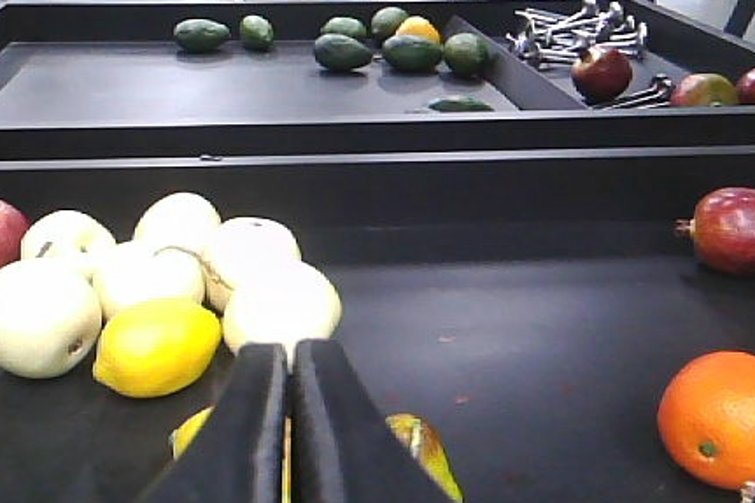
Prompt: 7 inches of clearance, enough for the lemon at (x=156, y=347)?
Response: yep

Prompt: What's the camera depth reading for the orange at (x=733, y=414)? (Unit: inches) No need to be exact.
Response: 19 inches

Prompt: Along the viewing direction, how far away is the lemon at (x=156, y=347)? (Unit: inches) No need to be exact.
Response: 23 inches

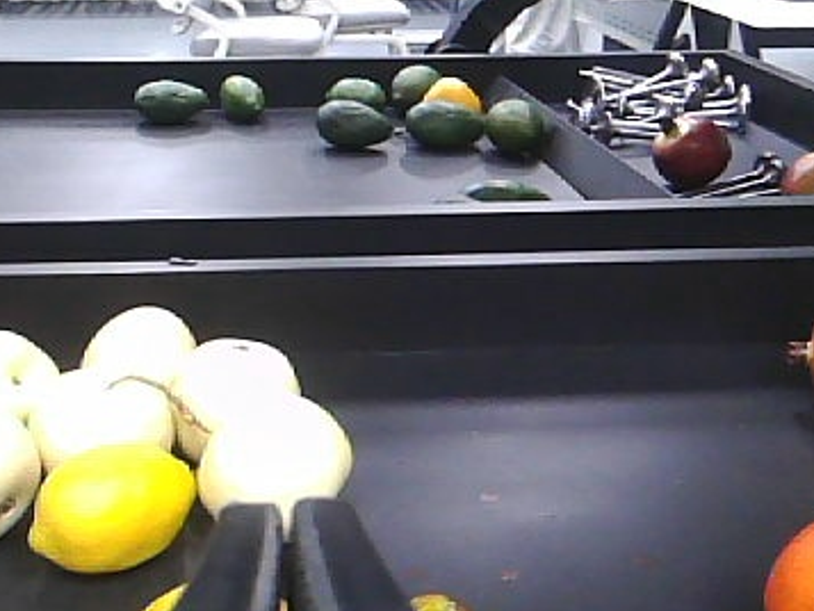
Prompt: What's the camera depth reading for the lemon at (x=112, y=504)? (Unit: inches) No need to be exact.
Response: 23 inches

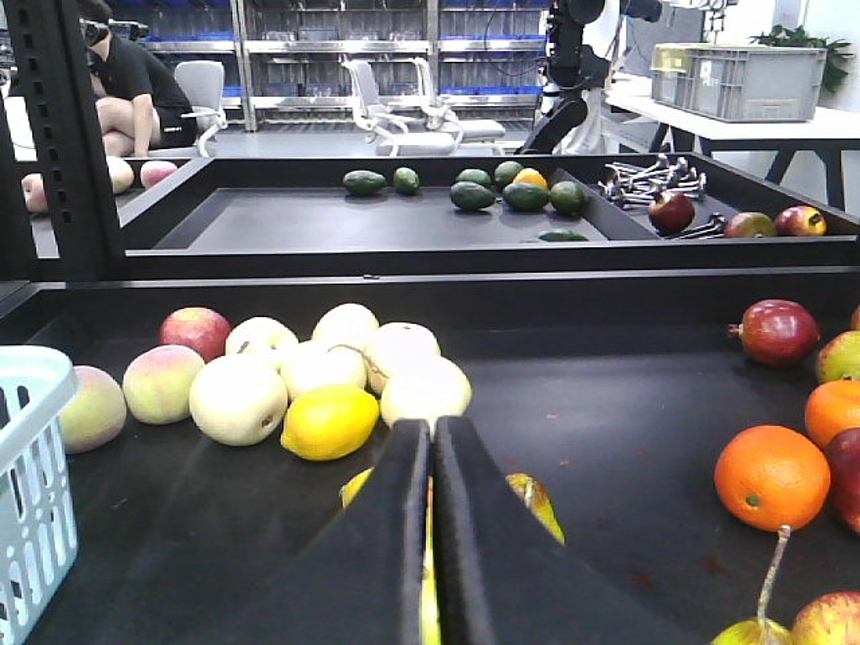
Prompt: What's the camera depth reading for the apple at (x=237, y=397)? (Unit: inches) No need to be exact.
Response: 23 inches

